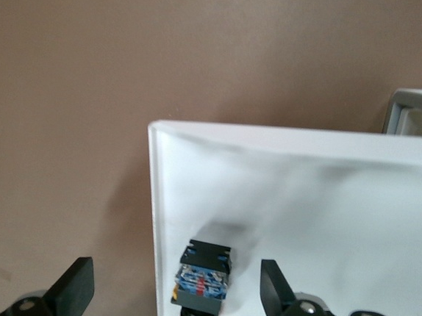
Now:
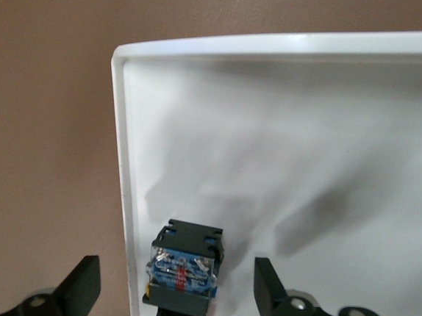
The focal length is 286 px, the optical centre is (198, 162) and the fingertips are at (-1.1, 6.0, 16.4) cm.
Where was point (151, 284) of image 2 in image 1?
[179, 290]
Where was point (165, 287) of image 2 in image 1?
[188, 292]
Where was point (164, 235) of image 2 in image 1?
[187, 254]
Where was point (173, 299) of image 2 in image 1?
[194, 301]
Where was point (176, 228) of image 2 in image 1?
[196, 247]
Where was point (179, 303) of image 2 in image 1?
[198, 303]
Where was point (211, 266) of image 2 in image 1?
[223, 277]
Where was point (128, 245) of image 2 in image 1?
[157, 259]
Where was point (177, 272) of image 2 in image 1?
[198, 282]
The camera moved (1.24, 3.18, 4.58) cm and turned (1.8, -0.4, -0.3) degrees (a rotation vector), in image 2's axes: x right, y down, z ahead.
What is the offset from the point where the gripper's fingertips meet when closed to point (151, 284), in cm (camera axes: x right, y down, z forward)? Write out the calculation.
Same point in image 1: (179, 290)
Lens distortion: small
Without the rotation = (179, 290) rotated by (-1.8, 0.4, 0.3) degrees = (180, 301)
Disparity in x = 180 - 151 = 29 px
Pixels from centre = 180 - 198 = -18 px
Depth = (focal length * move right - pixels from centre * move ahead) / disparity = (286 * 1.24 - (-18) * 4.58) / 29 = (354.64 - (-82.44)) / 29 = 437.08 / 29 = 15.1 cm
Right of the camera = (x - centre x) * depth / focal length = (151 - 198) * 15.1 / 286 = -2.5 cm
Down from the camera = (y - centre y) * depth / focal length = (284 - 162) * 15.1 / 286 = 6.4 cm
Offset = (right, down, depth) - fingertips = (-2.5, 6.4, 15.1) - (-1.1, 6.0, 16.4) = (-1.4, 0.4, -1.3) cm
Between the fingers? yes
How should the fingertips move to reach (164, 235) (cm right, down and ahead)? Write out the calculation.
Same point in image 1: (187, 254)
Lens distortion: small
Without the rotation = (187, 254) rotated by (-1.8, 0.4, 0.3) degrees = (188, 264)
Disparity in y = 264 - 235 = 29 px
Pixels from centre = 264 - 162 = 102 px
Depth = (focal length * move down - pixels from centre * move ahead) / disparity = (286 * 3.18 - 102 * 4.58) / 29 = (909.48 - 467.16) / 29 = 442.32 / 29 = 15.3 cm
Right of the camera = (x - centre x) * depth / focal length = (164 - 198) * 15.3 / 286 = -1.8 cm
Down from the camera = (y - centre y) * depth / focal length = (235 - 162) * 15.3 / 286 = 3.9 cm
Offset = (right, down, depth) - fingertips = (-1.8, 3.9, 15.3) - (-1.1, 6.0, 16.4) = (-0.7, -2.1, -1.1) cm
Between the fingers? no
